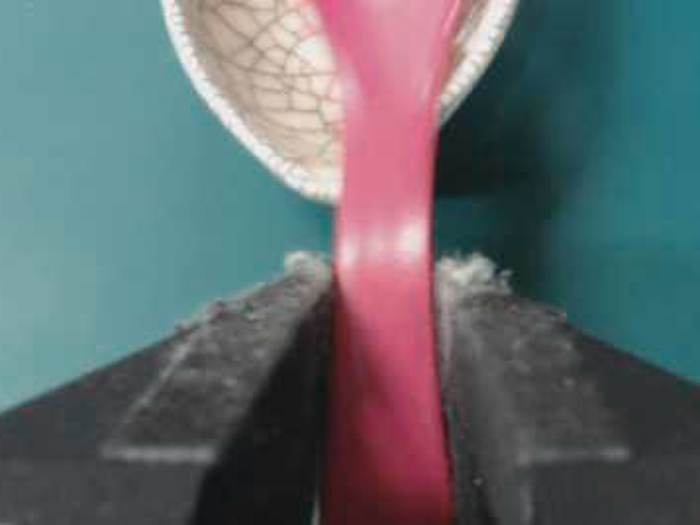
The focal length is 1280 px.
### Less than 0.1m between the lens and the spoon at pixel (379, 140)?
No.

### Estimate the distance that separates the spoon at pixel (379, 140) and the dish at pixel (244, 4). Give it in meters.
About 0.070m.

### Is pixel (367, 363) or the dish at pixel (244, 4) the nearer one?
Pixel (367, 363).

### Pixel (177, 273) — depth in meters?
About 0.216m.

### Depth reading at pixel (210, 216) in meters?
About 0.221m.

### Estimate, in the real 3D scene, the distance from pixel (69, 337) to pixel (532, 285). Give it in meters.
About 0.077m.

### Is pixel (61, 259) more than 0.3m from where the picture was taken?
No.

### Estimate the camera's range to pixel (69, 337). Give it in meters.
About 0.213m.

